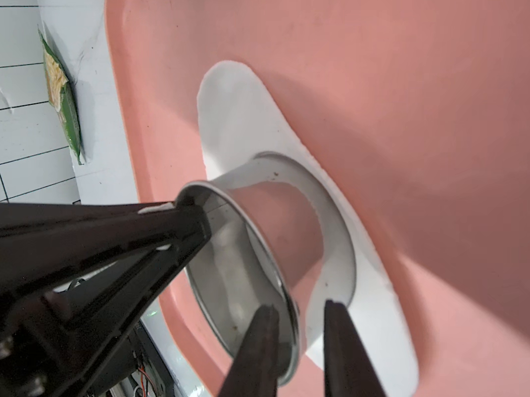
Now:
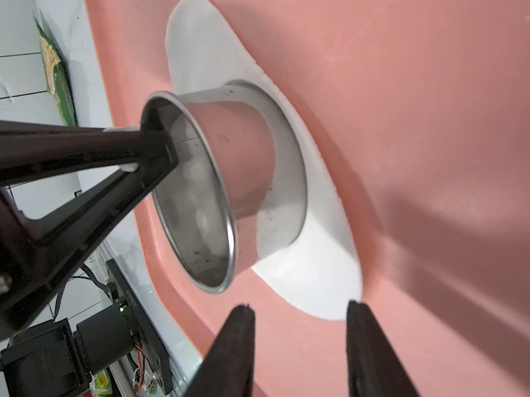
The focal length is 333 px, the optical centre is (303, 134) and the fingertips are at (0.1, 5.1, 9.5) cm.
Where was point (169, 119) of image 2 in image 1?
[203, 198]
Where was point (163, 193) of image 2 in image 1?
[195, 265]
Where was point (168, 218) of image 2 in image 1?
[199, 287]
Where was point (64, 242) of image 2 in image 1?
[96, 326]
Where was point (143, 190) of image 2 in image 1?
[176, 267]
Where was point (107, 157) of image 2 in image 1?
[143, 243]
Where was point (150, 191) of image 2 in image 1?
[183, 267]
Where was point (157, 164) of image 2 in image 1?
[190, 240]
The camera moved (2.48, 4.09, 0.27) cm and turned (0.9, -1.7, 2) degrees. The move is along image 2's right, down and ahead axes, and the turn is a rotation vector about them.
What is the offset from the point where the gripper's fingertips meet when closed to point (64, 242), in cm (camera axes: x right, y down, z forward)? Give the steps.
Same point in image 1: (96, 326)
Lens distortion: small
With the camera's turn undone = (96, 326) rotated by (-0.9, 1.7, -2) degrees = (114, 336)
Shift in y = 336 − 242 = 94 px
Pixels from centre = 336 − 134 = 202 px
Depth = (focal length × move down − pixels from centre × move ahead) ÷ shift = (333 × 4.09 − 202 × 0.27) ÷ 94 = (1361.97 − 54.54) ÷ 94 = 1307.43 ÷ 94 = 13.9 cm
Right of the camera ≈ -10.0 cm
Down from the camera ≈ 4.2 cm
Offset = (right, down, depth) − fingertips = (-10.0, 4.2, 13.9) − (0.1, 5.1, 9.5) = (-10.1, -0.9, 4.4) cm
Is that point where the fingertips would close? no
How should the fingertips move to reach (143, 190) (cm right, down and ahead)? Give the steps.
Same point in image 1: (176, 267)
Lens distortion: small
With the camera's turn undone = (176, 267) rotated by (-0.9, 1.7, -2) degrees = (191, 276)
Shift in y = 276 − 190 = 86 px
Pixels from centre = 276 − 134 = 142 px
Depth = (focal length × move down − pixels from centre × move ahead) ÷ shift = (333 × 4.09 − 142 × 0.27) ÷ 86 = (1361.97 − 38.34) ÷ 86 = 1323.63 ÷ 86 = 15.4 cm
Right of the camera ≈ -7.3 cm
Down from the camera ≈ 2.4 cm
Offset = (right, down, depth) − fingertips = (-7.3, 2.4, 15.4) − (0.1, 5.1, 9.5) = (-7.4, -2.7, 5.9) cm
Is that point where the fingertips would close? no
